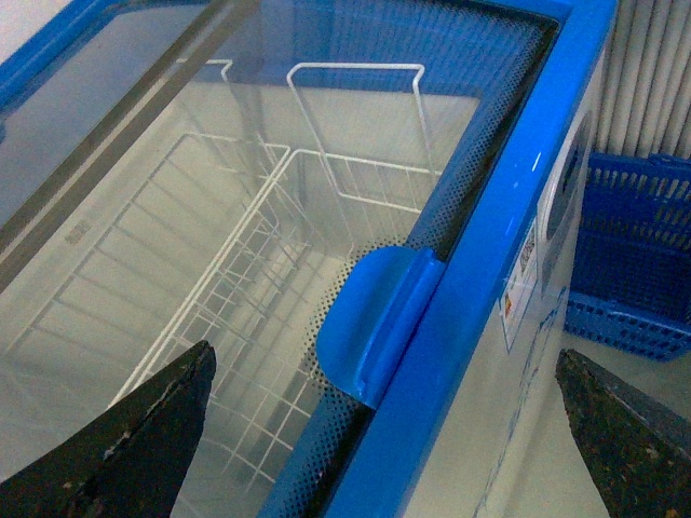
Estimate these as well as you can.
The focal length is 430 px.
| point <533, 246> minus point <378, 267> depth | 6.7 centimetres. |
| camera-to-point <114, 157> distance | 31.9 centimetres. |
| point <213, 151> to point <114, 157> dist | 31.8 centimetres. |
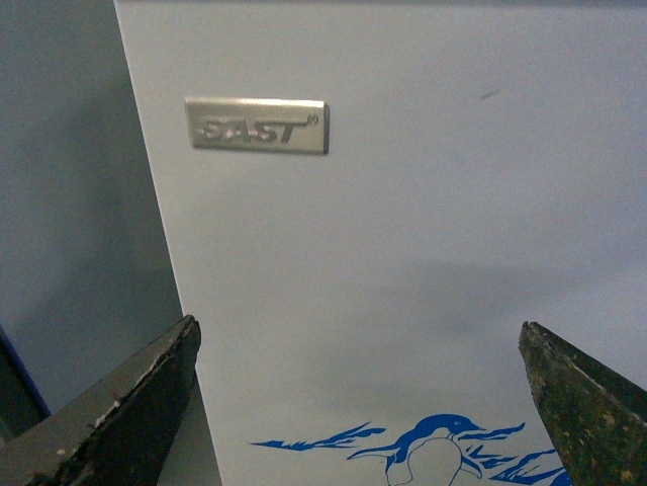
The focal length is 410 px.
| the blue penguin drawing seen at <435, 457> minus the silver brand badge seen at <256, 125> depth | 10.0 centimetres. |
| camera-to-point <164, 142> distance | 19.8 centimetres. |
| the silver brand badge seen at <256, 125> to point <225, 450> dist | 25.8 centimetres. |
